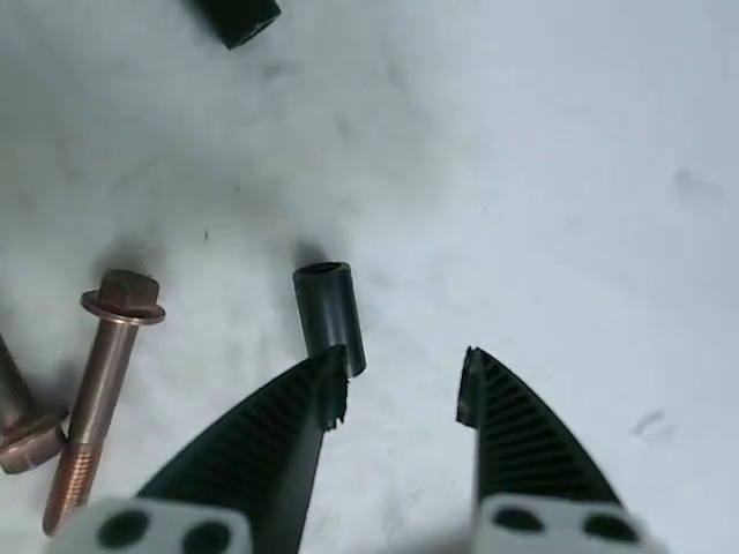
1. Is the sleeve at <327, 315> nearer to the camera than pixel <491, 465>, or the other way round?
pixel <491, 465>
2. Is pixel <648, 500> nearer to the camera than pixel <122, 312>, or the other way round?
pixel <122, 312>
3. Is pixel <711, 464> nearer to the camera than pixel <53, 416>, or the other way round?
pixel <53, 416>
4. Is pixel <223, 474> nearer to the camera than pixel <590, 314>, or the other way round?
pixel <223, 474>
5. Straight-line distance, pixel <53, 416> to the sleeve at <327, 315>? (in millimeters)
69
